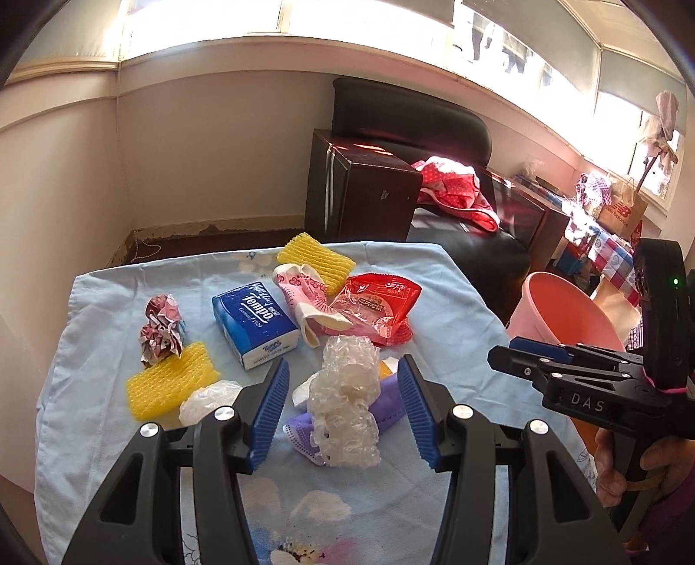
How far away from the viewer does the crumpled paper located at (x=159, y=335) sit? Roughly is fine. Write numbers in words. nineteen centimetres
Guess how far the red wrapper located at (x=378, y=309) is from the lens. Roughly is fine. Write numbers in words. twenty-seven centimetres
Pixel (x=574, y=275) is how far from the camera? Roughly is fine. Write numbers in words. one hundred fifty-five centimetres
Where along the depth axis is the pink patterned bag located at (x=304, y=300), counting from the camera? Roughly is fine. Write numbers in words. twenty-two centimetres
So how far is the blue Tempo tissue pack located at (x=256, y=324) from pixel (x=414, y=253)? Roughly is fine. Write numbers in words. twenty-four centimetres
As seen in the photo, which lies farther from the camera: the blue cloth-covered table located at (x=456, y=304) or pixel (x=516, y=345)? the blue cloth-covered table located at (x=456, y=304)
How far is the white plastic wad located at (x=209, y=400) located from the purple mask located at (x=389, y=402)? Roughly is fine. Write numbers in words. twelve centimetres
